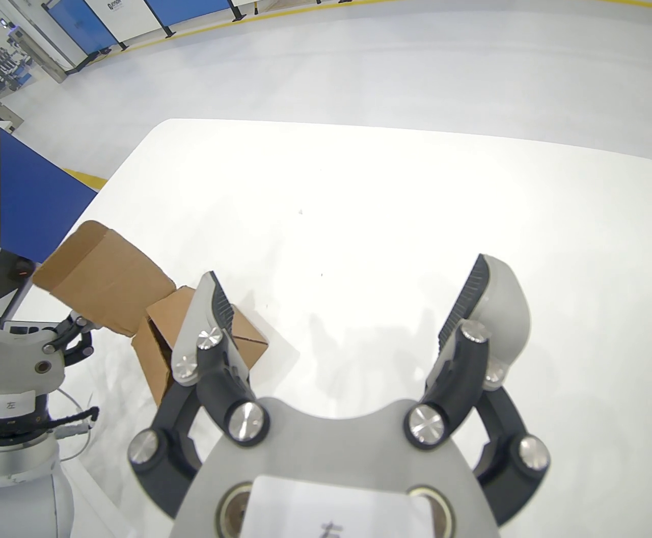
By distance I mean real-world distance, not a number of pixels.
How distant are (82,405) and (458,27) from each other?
250.3 cm

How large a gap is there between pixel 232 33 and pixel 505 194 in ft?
11.759

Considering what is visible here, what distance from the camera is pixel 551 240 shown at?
10.08 inches

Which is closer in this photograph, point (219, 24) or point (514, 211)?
point (514, 211)

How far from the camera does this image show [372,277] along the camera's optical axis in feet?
0.935

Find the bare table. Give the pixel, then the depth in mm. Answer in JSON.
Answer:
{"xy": [383, 203], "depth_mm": 326}

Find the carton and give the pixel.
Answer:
(107,275)

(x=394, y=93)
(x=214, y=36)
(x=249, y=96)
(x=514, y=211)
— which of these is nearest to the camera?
(x=514, y=211)

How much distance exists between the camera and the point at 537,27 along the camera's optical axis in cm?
141.1

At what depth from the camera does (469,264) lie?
26.6 cm

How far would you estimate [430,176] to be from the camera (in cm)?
32.8

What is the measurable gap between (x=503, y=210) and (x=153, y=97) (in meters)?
3.248

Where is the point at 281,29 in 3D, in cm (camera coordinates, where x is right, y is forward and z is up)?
(-52.3, 227.0, 223.3)

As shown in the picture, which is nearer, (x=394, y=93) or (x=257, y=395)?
(x=257, y=395)

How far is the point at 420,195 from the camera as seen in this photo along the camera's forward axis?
1.044 feet

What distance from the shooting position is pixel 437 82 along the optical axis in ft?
4.536

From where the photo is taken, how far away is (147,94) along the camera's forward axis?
7.767 feet

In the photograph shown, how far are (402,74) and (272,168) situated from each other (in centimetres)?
155.9

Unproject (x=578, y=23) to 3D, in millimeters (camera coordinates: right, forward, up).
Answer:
(1530, 1350, 1484)
